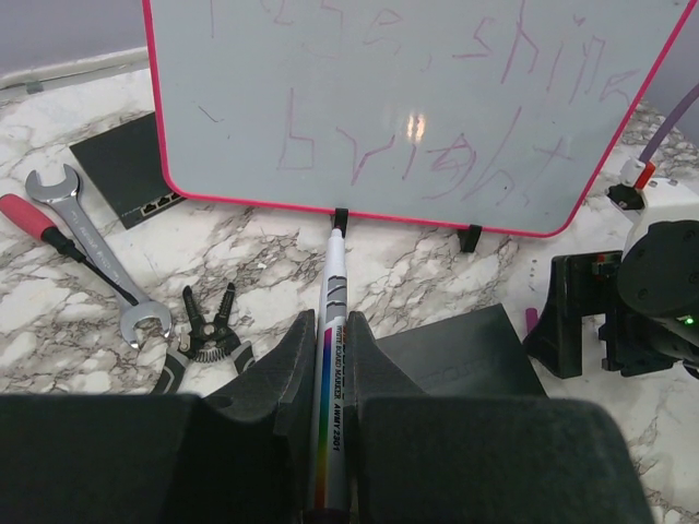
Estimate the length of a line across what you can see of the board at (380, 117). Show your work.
True span ~ 42.0 cm
Opposite edges: (157, 117), (627, 117)
Span in pixels = 627 - 157 = 470 px
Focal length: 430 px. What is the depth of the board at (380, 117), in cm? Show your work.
Distance = focal length * true span / span in pixels = 430 * 42.0 / 470 = 38.4 cm
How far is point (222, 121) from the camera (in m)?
0.37
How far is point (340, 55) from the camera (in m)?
0.34
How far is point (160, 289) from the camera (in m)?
0.39
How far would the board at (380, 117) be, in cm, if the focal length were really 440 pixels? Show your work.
Distance = focal length * true span / span in pixels = 440 * 42.0 / 470 = 39.3 cm
